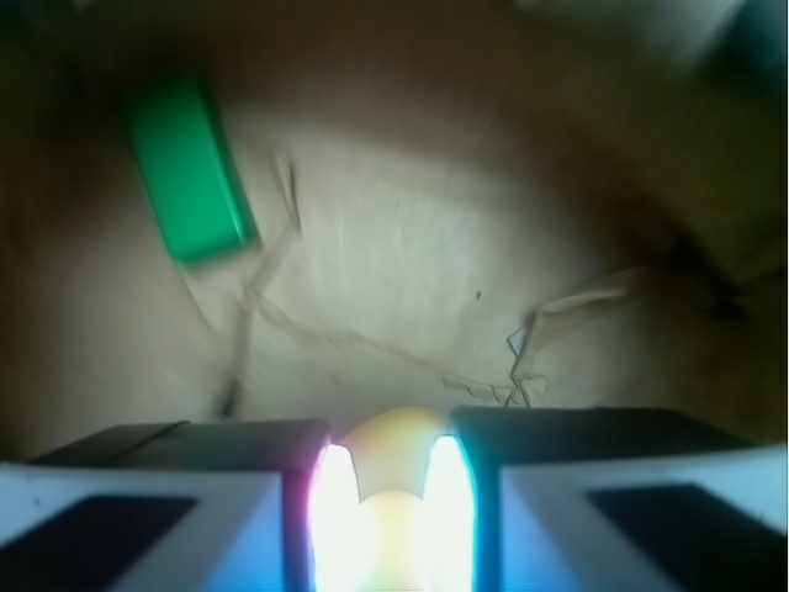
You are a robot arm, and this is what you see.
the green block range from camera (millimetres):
140
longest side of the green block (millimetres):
65
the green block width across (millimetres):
32
